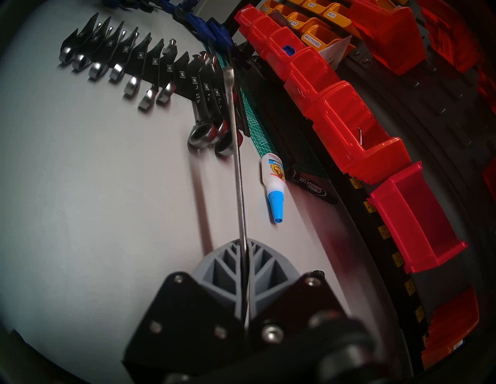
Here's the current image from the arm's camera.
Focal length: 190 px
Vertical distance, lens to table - 12.5 centimetres
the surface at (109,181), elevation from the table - 0.0 centimetres
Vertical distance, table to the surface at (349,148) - 10.6 centimetres
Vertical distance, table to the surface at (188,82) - 2.0 centimetres
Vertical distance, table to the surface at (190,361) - 6.8 centimetres
